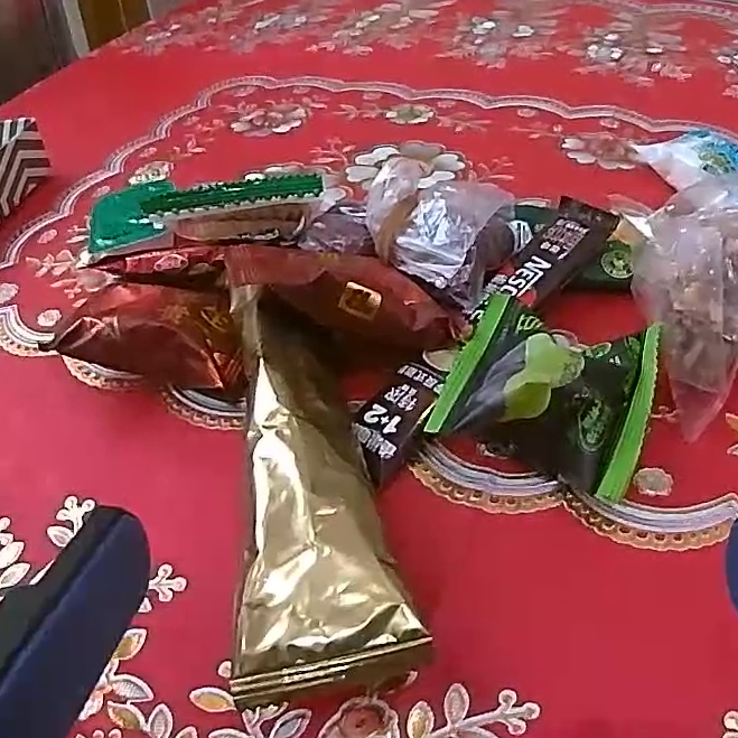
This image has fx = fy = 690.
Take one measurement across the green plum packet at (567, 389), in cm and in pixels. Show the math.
Actual size ≈ 6.2 cm
Endpoints: (461, 348), (647, 420)
Size in the image = √((647 − 461)² + (420 − 348)²) = 199 px
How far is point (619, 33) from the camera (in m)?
0.505
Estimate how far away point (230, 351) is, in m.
0.230
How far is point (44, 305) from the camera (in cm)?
27.7
